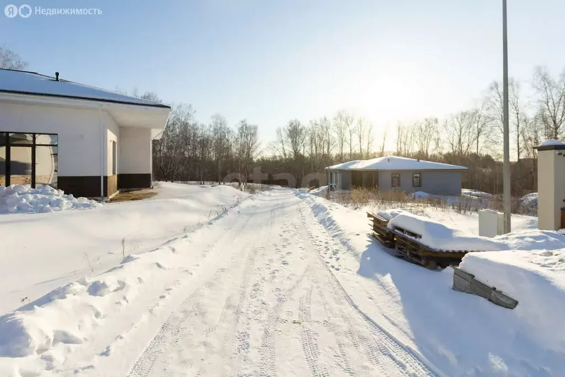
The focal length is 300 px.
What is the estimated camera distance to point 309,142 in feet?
189

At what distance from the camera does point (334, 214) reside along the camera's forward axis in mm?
12102

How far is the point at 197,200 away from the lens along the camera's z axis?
14336mm

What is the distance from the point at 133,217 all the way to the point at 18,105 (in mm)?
6205

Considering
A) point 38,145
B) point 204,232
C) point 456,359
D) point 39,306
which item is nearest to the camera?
point 456,359

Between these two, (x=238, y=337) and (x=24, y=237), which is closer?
(x=238, y=337)

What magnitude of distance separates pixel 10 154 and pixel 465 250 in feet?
47.1

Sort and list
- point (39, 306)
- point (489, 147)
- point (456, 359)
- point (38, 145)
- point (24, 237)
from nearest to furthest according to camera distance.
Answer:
1. point (456, 359)
2. point (39, 306)
3. point (24, 237)
4. point (38, 145)
5. point (489, 147)

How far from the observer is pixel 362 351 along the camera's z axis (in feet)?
10.5

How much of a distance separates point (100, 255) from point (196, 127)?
4288 centimetres

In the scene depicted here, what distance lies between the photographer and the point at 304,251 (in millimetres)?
7309

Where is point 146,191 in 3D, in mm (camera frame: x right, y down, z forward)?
(-7577, 154, 16984)

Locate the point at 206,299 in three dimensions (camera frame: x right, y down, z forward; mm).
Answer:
(-1109, 1621, 4457)

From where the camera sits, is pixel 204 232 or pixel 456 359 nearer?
pixel 456 359

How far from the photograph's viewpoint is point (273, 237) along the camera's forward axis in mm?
8812

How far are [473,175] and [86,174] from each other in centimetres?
4519

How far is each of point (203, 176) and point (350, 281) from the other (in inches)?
1715

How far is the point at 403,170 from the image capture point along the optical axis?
2850 centimetres

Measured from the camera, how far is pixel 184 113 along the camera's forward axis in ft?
152

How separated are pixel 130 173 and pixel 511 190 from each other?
37114 millimetres

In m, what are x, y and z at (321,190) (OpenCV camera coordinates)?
(4.07, 0.23, 31.44)

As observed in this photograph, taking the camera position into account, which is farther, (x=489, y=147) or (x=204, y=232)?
(x=489, y=147)

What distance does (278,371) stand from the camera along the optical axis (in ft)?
9.50
